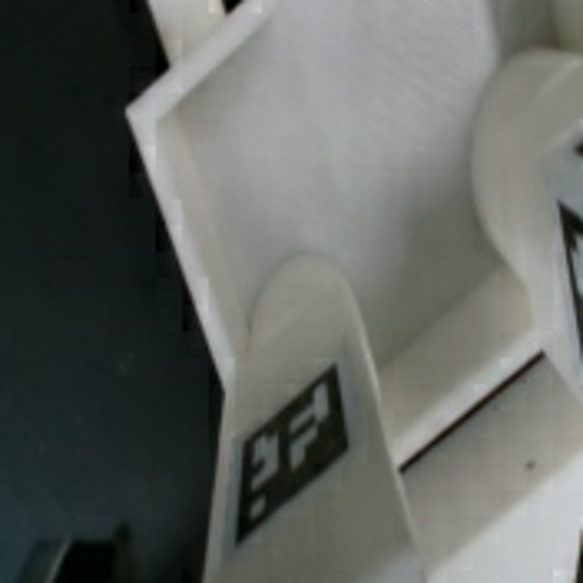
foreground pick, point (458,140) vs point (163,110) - Point (163,110).
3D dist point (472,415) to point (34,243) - 13.1 centimetres.
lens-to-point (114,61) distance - 13.9 centimetres.
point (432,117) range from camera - 14.4 centimetres.
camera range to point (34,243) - 14.7 centimetres.
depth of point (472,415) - 16.2 centimetres.
